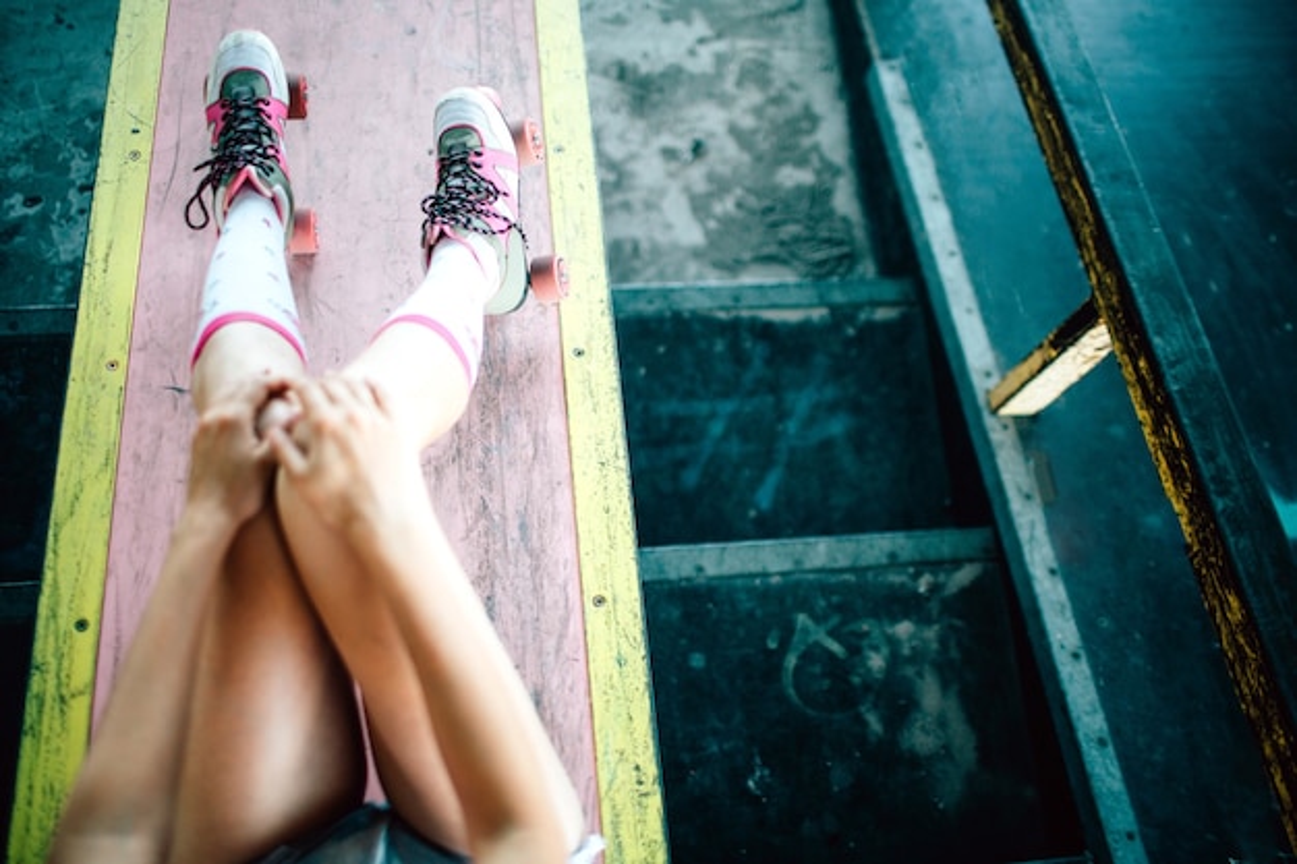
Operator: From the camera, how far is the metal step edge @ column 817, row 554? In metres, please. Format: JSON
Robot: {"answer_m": 1.404}
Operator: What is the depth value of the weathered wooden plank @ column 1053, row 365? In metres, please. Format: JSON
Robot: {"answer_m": 1.300}
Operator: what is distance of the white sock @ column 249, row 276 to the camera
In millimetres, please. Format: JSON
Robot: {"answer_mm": 980}
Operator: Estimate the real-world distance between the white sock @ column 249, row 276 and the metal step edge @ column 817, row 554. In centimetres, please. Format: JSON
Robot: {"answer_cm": 89.1}
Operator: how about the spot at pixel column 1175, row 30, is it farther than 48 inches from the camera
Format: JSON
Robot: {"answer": true}
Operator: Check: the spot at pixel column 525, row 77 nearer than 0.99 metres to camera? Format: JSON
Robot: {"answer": false}
